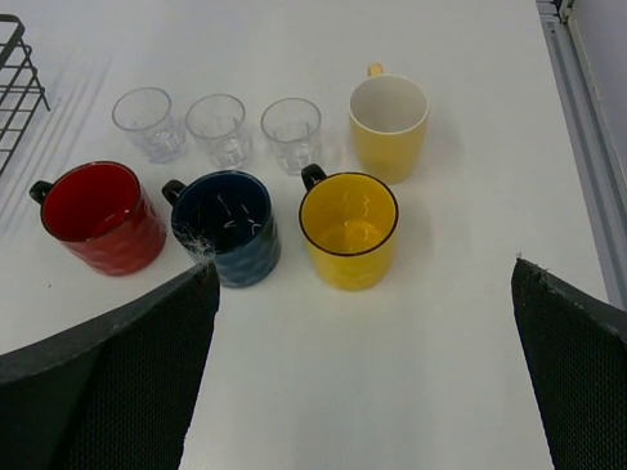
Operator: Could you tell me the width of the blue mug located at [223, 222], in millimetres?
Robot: Just about 86 mm.
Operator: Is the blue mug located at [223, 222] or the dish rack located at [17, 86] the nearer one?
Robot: It's the blue mug.
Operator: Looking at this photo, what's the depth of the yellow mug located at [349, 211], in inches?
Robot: About 20.0 in from the camera.
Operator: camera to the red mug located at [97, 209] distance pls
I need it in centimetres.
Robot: Approximately 51.2 cm.
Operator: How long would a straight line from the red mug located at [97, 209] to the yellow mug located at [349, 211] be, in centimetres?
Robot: Roughly 25.8 cm.
